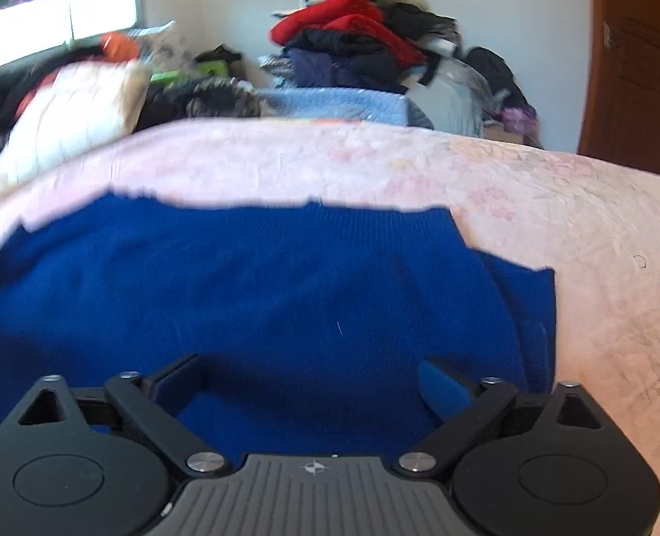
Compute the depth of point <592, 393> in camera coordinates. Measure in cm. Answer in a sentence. Point <592, 393> sits 14.1 centimetres from the camera.
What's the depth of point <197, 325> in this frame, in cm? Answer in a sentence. From the viewpoint of this photo, point <197, 325> is 17.8 centimetres away.
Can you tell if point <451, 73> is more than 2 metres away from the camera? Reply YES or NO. NO
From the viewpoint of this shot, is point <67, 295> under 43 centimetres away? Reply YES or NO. YES
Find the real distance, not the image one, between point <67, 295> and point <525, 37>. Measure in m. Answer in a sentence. Taking depth into account, point <67, 295> and point <525, 37> are 2.069 metres apart.
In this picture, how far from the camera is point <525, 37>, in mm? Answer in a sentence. The depth of point <525, 37> is 1368 millimetres.
